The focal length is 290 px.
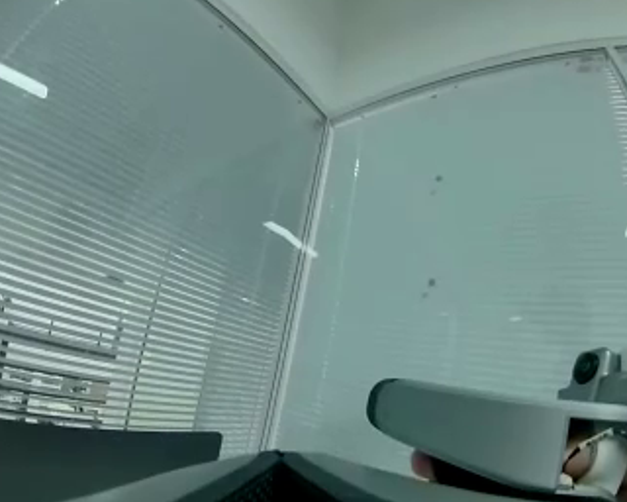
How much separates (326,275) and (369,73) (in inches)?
40.90

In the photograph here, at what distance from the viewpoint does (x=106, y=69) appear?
2.090ft

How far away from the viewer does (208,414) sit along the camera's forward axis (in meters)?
0.735

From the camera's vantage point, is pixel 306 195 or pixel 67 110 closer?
pixel 67 110

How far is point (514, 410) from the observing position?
81 mm

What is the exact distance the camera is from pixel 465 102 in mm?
1015

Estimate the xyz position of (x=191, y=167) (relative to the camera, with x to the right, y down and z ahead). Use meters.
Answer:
(-0.343, -0.247, 0.814)

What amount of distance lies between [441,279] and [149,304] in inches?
30.82

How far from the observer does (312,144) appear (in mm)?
1302

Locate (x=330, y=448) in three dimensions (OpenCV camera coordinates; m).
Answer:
(0.061, 0.579, 0.758)

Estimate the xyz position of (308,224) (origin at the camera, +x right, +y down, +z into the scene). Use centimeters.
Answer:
(-1.9, -10.5, 118.7)

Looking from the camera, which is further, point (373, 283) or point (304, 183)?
point (304, 183)

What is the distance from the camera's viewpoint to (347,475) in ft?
0.252

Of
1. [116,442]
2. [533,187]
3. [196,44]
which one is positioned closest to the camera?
[116,442]

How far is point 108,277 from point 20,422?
1.214ft

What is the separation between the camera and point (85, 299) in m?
0.545

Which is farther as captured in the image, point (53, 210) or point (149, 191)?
point (149, 191)

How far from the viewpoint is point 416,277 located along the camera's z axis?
858 mm

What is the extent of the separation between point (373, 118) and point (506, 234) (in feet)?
2.517

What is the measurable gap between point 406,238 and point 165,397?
841 mm

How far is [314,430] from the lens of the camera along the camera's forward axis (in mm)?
814

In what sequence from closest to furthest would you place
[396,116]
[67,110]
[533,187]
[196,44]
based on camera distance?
[67,110]
[533,187]
[196,44]
[396,116]

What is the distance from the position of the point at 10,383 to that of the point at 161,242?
483 mm
